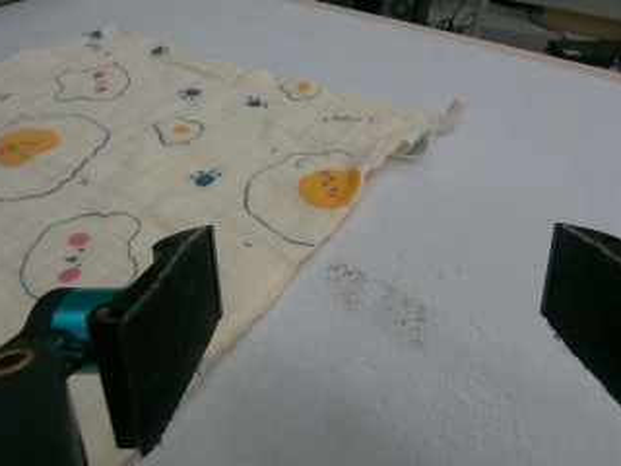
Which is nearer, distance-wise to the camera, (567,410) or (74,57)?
(567,410)

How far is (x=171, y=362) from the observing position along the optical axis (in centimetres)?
7.8

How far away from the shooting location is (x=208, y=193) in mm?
225

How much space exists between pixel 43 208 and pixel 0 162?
0.055 metres

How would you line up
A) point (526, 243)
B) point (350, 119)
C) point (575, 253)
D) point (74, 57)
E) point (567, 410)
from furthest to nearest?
point (74, 57), point (350, 119), point (526, 243), point (567, 410), point (575, 253)

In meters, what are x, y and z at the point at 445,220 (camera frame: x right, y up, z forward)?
(0.069, 0.006, 0.210)

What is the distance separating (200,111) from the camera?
0.283m

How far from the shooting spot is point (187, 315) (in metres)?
0.085

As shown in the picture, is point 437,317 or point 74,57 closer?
point 437,317

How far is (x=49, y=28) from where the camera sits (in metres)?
0.383

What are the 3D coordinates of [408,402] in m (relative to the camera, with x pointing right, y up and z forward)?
(0.035, -0.060, 0.146)

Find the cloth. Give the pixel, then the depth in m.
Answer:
[119,154], 0.250 m

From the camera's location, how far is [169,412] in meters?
0.076

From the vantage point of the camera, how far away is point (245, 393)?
0.491ft

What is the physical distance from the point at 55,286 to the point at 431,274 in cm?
16.1

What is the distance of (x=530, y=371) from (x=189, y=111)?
0.246 m

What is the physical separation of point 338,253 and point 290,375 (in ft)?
0.205

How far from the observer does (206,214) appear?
21.4 centimetres
